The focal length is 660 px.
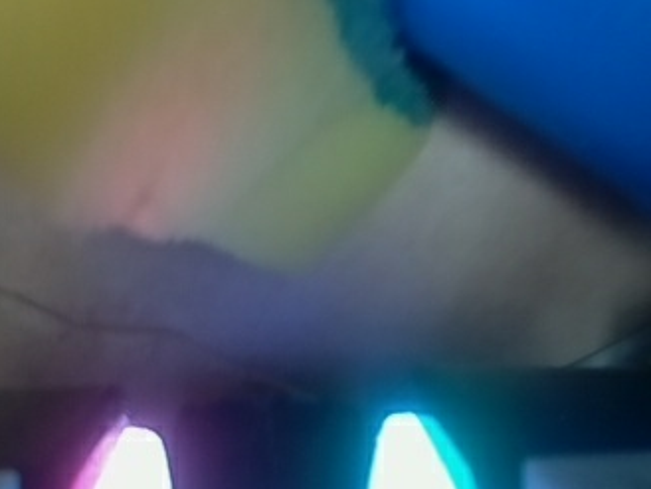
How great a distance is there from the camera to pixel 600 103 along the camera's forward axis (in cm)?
6.5

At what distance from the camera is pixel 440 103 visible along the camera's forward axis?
0.088m

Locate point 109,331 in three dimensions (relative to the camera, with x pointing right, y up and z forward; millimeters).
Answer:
(-29, -12, 88)

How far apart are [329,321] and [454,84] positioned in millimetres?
36

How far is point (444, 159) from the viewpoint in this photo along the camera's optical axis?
0.295ft

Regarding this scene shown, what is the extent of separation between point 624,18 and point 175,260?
59mm

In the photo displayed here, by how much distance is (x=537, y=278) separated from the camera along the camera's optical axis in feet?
0.313

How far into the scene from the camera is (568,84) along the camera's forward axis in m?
0.065

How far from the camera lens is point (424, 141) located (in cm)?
8.7

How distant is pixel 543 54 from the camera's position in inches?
2.50

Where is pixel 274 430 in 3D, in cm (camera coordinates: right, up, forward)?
(-0.7, -2.6, 9.3)

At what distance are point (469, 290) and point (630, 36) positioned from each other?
0.043 metres

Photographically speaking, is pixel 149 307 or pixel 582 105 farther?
pixel 149 307

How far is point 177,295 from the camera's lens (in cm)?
8.8

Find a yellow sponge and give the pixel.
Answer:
[97, 10]

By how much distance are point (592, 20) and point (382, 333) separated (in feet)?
0.162
